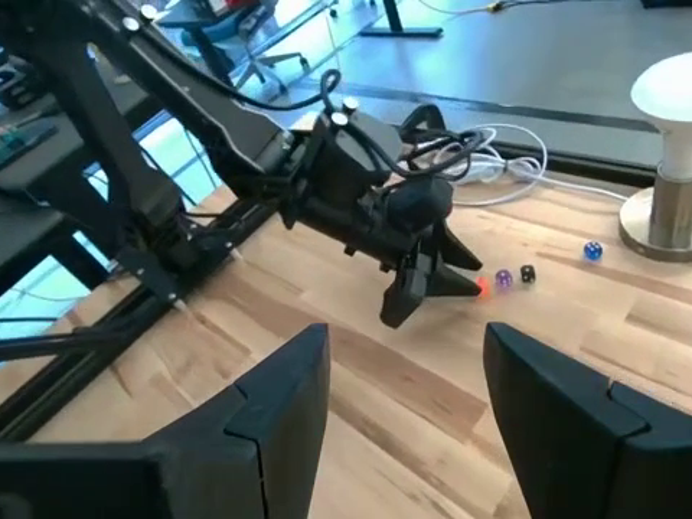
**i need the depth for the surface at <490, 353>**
0.100 m

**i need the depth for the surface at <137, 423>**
0.562 m

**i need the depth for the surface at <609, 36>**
2.355 m

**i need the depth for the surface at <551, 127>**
2.031 m

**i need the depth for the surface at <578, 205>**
0.541 m

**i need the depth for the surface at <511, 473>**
0.374 m

